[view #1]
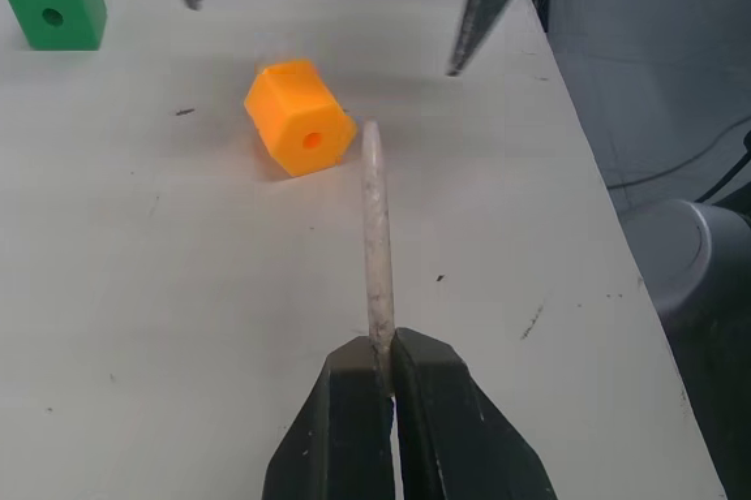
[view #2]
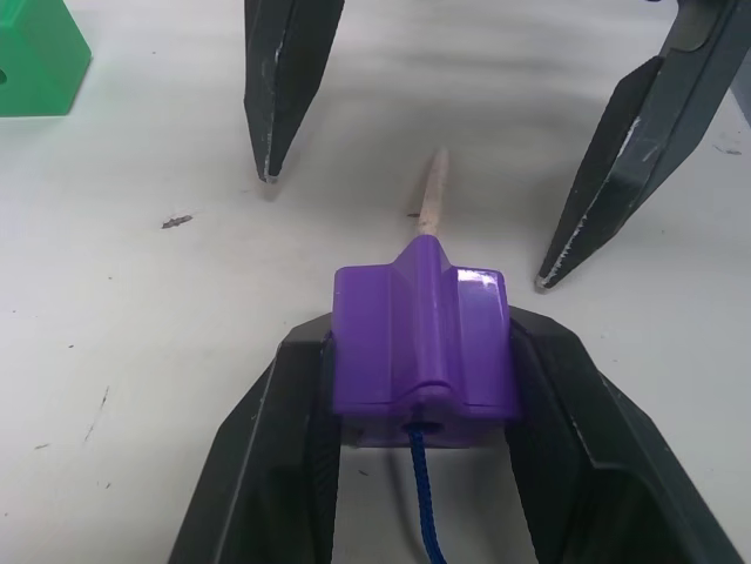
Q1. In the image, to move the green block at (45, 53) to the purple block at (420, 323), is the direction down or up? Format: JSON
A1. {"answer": "down"}

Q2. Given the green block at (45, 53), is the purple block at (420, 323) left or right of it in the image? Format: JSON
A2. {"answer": "right"}

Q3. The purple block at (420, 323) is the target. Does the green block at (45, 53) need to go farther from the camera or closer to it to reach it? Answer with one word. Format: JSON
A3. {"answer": "closer"}

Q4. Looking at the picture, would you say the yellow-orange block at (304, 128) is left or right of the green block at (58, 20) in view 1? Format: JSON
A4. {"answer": "right"}

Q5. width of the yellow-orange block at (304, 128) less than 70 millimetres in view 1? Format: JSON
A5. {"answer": true}

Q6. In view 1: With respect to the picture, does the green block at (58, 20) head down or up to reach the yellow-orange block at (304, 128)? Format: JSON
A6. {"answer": "down"}

